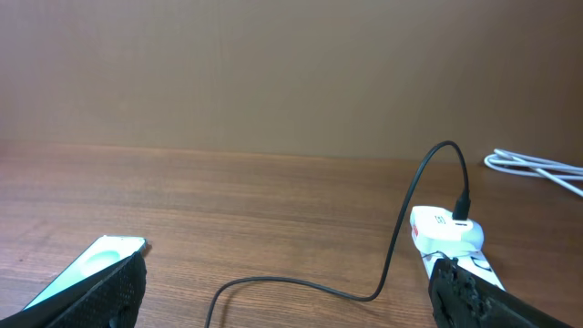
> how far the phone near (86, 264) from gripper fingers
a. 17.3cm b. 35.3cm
b. 35.3cm
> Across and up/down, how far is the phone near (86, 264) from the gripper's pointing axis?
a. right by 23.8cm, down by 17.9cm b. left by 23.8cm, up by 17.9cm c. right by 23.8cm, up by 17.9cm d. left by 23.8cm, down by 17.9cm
d. left by 23.8cm, down by 17.9cm
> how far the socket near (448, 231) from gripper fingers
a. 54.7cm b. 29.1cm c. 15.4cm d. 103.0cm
b. 29.1cm
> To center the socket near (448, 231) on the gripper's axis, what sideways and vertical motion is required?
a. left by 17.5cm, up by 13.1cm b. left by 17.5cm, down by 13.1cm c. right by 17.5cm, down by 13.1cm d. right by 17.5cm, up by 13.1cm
c. right by 17.5cm, down by 13.1cm
